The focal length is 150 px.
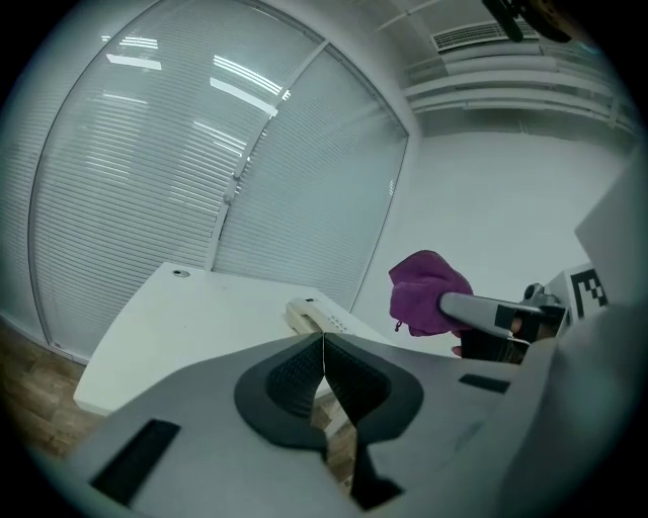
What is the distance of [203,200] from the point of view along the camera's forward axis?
511mm

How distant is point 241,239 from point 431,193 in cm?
149.7

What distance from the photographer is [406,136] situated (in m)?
1.16

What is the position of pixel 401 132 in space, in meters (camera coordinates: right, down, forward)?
(0.712, -1.190, 1.110)

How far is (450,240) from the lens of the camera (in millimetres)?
977

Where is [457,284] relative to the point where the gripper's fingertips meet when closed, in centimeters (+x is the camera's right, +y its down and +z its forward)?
(13.9, -2.3, 2.9)

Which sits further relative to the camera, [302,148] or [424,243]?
[424,243]

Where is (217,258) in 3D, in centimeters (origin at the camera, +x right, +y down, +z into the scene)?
(-49.9, 0.2, 61.8)

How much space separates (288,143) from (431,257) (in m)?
0.82

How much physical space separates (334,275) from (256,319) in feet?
2.35

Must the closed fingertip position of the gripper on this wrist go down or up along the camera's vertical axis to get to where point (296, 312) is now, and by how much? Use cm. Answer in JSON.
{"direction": "down", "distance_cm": 10.0}

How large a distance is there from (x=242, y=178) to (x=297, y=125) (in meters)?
0.40

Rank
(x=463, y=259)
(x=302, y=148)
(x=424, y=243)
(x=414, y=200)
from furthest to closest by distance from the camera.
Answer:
1. (x=414, y=200)
2. (x=424, y=243)
3. (x=463, y=259)
4. (x=302, y=148)

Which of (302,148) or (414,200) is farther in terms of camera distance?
(414,200)

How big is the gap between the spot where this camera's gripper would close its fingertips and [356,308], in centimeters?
126.3

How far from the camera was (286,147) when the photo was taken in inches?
25.65

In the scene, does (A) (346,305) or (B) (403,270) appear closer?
(B) (403,270)

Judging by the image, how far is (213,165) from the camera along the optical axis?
19.37 inches

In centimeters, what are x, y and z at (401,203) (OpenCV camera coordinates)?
(70.1, -50.4, 129.1)

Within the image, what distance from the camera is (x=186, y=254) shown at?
1.710 feet

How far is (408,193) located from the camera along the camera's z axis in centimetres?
128.7

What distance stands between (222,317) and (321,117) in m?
1.06

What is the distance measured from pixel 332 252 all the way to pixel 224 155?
79.8 cm

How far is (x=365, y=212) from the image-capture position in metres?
1.09

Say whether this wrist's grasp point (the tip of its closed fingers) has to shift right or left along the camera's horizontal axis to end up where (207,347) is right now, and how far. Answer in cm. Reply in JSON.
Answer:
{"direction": "left", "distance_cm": 24.9}

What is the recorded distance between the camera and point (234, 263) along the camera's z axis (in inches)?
26.48

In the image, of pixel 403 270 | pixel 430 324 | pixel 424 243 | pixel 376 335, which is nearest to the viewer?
pixel 430 324
